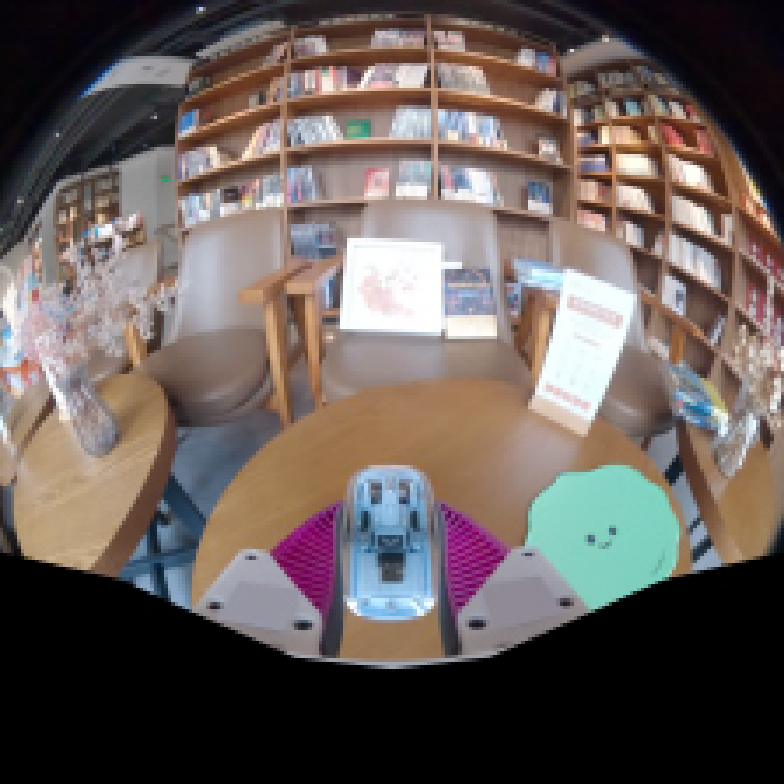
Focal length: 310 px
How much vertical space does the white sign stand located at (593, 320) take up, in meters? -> roughly 0.211m
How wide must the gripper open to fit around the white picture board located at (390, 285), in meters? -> roughly 0.290m
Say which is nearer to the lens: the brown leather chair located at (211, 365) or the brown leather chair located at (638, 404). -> the brown leather chair located at (638, 404)
